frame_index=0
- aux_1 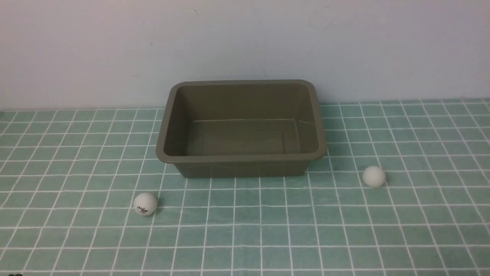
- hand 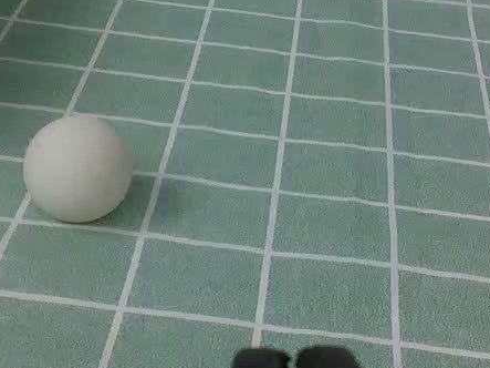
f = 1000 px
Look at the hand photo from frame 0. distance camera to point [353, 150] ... 45 centimetres
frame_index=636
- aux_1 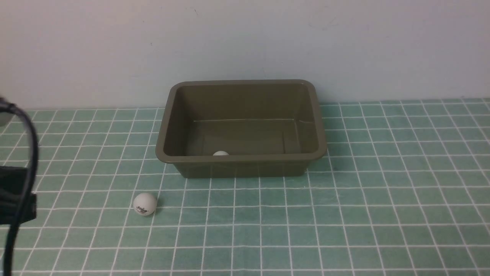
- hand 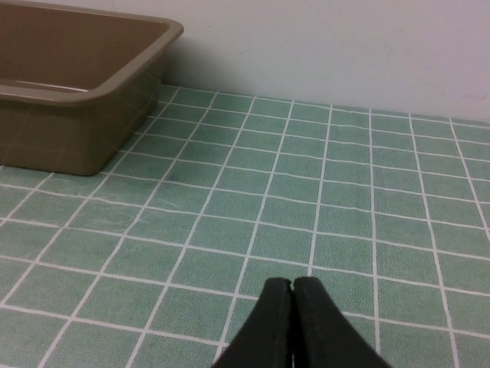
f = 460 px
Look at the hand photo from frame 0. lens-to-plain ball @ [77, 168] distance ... 36 centimetres
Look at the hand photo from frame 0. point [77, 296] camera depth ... 35 centimetres
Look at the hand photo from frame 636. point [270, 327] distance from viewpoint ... 8 centimetres
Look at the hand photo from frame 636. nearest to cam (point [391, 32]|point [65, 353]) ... point [65, 353]
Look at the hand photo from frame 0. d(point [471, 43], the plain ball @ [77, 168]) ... 26 centimetres
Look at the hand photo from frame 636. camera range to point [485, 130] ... 56 centimetres
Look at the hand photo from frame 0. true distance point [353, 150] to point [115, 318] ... 15 centimetres
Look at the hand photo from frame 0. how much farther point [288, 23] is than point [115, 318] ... 19 centimetres
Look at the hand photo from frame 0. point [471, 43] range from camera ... 54 centimetres
